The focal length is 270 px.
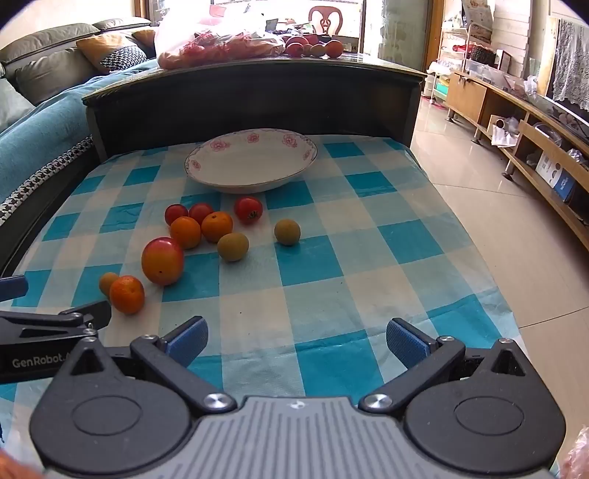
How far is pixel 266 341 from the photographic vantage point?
0.643ft

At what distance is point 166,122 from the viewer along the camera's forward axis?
1.359 ft

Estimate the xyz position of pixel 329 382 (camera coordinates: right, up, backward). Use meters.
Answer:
(0.022, -0.086, -0.172)

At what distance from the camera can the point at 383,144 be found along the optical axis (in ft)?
1.408

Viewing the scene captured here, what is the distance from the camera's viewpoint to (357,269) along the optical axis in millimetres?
242

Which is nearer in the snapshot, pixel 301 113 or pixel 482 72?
pixel 301 113

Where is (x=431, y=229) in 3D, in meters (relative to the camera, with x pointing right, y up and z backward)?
(0.146, 0.029, -0.273)

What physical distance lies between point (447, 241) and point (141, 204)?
375 mm

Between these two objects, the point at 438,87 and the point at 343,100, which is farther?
the point at 438,87

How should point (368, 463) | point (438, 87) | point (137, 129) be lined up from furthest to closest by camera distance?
point (438, 87)
point (137, 129)
point (368, 463)

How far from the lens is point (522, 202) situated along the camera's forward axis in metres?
0.848

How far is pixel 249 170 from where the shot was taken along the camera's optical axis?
1.185 feet

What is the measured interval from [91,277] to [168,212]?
0.374 ft

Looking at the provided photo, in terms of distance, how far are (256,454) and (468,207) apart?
977 mm

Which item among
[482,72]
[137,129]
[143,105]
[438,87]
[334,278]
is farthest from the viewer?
[438,87]

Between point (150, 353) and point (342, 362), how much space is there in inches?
5.58

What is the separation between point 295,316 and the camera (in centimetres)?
21.2

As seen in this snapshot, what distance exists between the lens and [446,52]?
1448 millimetres

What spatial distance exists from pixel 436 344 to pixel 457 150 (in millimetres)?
1439

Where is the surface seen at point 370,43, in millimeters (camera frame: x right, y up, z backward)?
(711, 2066, -1999)

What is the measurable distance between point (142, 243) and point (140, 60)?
1461mm

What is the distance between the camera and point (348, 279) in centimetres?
23.5

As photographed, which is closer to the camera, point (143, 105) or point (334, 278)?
point (334, 278)
